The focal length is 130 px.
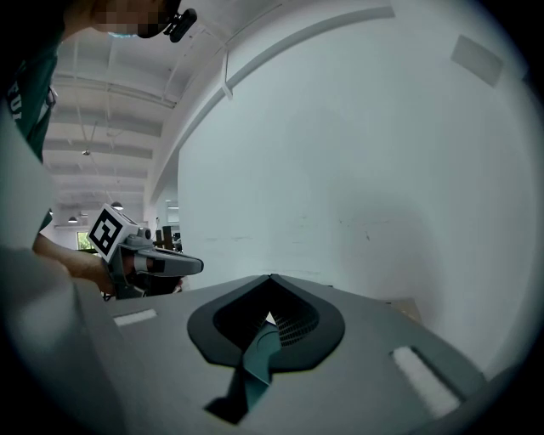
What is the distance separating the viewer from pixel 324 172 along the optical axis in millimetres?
400

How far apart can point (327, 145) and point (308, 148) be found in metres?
0.067

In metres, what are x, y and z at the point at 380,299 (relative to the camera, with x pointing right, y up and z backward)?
(0.336, -0.271, -0.288)

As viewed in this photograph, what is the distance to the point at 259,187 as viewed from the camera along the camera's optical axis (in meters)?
0.550

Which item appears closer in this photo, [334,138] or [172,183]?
[334,138]

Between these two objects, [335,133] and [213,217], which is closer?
[335,133]

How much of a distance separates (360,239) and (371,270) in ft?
0.347

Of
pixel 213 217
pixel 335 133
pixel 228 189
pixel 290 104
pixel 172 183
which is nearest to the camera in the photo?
pixel 335 133

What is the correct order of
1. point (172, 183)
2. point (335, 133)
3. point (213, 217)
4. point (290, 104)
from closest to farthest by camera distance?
1. point (335, 133)
2. point (290, 104)
3. point (213, 217)
4. point (172, 183)

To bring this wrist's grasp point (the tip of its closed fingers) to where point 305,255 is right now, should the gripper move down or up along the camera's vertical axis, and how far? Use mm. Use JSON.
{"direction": "down", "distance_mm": 98}

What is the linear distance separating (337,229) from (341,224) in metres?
0.021

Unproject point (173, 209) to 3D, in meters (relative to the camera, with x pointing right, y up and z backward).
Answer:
(-3.604, 0.141, -3.985)

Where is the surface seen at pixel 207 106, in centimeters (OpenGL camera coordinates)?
(-53.2, 86.9, -79.9)

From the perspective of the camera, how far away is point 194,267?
17.4 centimetres

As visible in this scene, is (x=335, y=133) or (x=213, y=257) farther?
(x=213, y=257)

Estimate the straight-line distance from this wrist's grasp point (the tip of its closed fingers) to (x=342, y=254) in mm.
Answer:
357

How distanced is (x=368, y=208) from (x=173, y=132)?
2228 millimetres

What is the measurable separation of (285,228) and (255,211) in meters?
0.163

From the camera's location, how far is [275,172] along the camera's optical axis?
19.81 inches

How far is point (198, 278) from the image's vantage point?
953 millimetres

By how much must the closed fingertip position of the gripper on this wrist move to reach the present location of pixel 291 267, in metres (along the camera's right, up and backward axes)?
(0.079, -0.155, -0.364)

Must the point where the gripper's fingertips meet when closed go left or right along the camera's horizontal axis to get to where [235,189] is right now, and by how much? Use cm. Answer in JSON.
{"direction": "left", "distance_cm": 18.3}

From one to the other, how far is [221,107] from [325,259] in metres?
1.129

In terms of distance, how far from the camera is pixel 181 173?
1123 millimetres

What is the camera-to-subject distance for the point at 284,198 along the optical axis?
0.485 meters

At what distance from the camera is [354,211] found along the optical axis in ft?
1.150

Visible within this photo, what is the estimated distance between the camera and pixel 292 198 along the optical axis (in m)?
0.466
